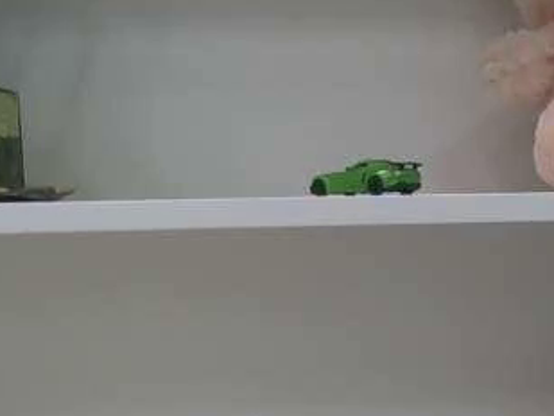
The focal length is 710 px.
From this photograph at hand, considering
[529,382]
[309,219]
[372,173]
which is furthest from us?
[529,382]

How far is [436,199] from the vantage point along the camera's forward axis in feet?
1.410

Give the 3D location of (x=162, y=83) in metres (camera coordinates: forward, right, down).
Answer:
(0.689, -0.102, -0.113)

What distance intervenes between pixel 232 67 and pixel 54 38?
16.0 centimetres

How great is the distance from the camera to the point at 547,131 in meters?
0.487

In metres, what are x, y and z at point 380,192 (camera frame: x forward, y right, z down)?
(0.465, 0.069, -0.010)

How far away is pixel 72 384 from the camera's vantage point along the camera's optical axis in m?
0.698

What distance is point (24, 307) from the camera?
0.701 m

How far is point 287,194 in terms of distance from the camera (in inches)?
26.48

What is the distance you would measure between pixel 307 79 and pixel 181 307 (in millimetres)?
245

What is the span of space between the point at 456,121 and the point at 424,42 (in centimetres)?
7.9

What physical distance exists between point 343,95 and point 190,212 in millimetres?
279

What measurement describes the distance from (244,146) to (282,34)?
10.8 centimetres

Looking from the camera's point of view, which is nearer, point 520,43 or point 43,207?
point 43,207

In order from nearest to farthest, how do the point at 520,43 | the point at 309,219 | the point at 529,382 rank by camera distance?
the point at 309,219 → the point at 520,43 → the point at 529,382

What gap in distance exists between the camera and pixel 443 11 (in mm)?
667

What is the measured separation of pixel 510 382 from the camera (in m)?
0.664

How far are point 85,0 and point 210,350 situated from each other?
0.339 metres

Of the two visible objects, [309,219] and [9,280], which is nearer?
[309,219]

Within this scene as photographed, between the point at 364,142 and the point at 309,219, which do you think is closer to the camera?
the point at 309,219

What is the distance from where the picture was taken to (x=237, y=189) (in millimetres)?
683

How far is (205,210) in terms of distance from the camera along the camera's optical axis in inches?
17.46

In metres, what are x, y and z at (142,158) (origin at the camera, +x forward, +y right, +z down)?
(0.691, -0.121, -0.044)
